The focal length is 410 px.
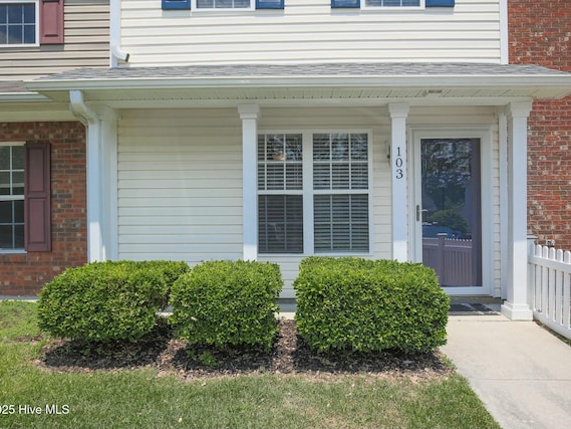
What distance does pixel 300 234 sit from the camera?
19.3 ft

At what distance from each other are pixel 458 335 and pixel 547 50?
4.37 m

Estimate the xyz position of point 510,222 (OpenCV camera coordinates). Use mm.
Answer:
(2766, 99, 4921)

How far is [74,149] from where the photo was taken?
20.4ft

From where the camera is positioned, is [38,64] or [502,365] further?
[38,64]

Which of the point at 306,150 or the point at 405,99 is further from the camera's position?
the point at 306,150

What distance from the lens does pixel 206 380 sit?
3.45 metres

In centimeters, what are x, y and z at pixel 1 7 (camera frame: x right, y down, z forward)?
(-437, -318, 642)

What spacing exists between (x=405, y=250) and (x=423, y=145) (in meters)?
1.82

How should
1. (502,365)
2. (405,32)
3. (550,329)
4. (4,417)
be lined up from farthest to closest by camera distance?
(405,32) → (550,329) → (502,365) → (4,417)

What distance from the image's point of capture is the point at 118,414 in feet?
9.50

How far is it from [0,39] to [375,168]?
6061 millimetres

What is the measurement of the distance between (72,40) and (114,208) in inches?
106

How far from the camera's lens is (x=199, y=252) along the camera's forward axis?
592cm

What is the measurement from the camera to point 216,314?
3.52m

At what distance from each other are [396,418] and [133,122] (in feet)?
16.7

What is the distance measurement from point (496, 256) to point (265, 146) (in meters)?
3.65

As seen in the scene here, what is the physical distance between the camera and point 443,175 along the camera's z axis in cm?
589

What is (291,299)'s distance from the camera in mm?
5875

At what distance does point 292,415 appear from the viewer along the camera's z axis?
2.85 metres

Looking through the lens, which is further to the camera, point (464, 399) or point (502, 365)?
point (502, 365)

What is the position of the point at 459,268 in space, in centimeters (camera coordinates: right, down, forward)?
(257, 80, 595)

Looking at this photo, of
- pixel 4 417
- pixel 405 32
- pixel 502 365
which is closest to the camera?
pixel 4 417
